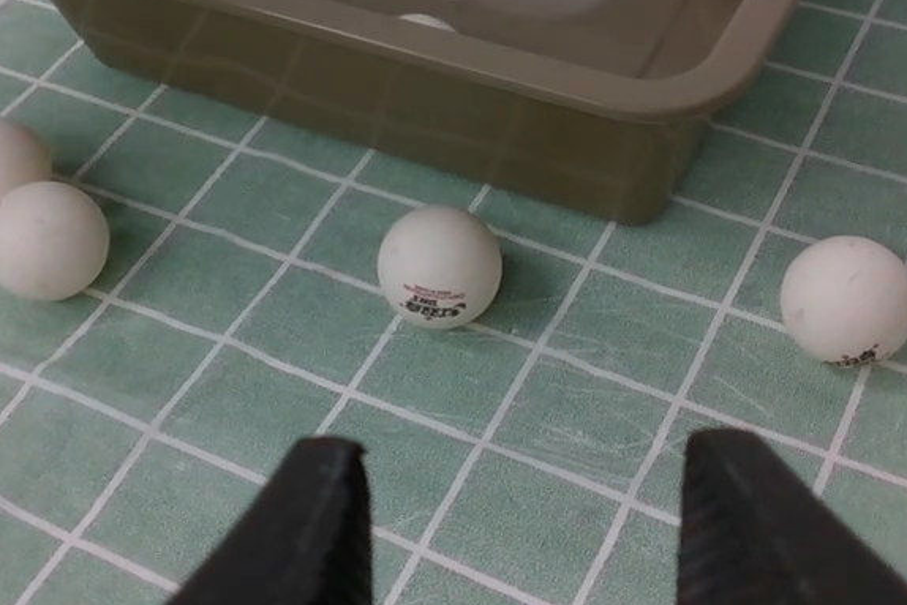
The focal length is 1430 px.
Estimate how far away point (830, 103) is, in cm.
53.2
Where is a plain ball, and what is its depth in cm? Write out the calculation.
Pixel: (846, 288)
Edges: (848, 237), (848, 364)
Span in pixels = 364 - 237 = 127 px
Actual span ≈ 3.8 cm
Distance from the camera = focal length · actual span / span in pixels = 1430 · 3.8 / 127 = 42.8 cm
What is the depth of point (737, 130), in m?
0.525
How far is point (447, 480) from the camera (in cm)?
43.1
